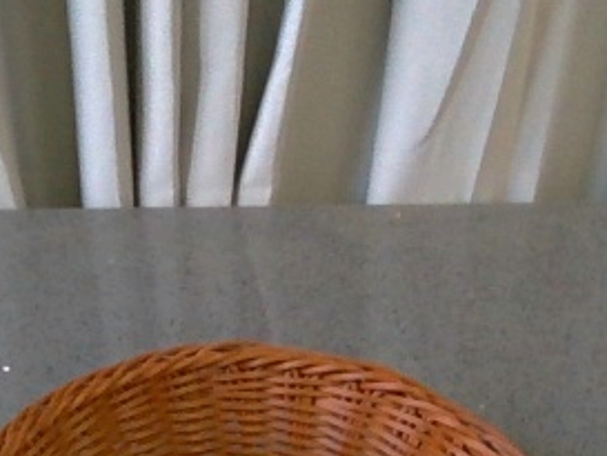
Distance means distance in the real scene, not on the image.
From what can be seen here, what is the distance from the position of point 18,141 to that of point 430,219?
0.316 meters

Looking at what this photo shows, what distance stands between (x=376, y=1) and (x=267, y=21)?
0.074m

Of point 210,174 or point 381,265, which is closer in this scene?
point 381,265

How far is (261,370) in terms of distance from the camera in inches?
15.59

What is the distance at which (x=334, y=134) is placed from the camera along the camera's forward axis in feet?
2.200

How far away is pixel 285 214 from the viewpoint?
67.3cm

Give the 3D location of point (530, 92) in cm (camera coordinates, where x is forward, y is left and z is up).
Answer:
(65.1, -15.5, 9.3)

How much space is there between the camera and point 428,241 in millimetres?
647

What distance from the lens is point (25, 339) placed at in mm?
516

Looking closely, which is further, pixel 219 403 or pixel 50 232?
pixel 50 232

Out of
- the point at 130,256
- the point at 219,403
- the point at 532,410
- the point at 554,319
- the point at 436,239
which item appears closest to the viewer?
the point at 219,403

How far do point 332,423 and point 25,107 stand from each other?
1.267 feet

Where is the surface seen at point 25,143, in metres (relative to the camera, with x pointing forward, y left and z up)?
(0.669, 0.214, 0.065)

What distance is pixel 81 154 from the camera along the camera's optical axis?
66.5cm

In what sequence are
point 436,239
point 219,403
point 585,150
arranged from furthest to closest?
point 585,150 → point 436,239 → point 219,403

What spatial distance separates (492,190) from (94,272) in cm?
30.6

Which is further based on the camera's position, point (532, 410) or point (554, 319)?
point (554, 319)

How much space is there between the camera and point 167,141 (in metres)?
0.646

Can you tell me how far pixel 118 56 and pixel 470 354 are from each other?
0.308 metres

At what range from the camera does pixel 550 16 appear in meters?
0.618

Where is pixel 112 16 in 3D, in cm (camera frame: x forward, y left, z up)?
(59.6, 12.9, 14.1)

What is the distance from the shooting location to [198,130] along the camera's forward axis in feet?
2.111

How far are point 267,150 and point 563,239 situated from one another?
0.722ft
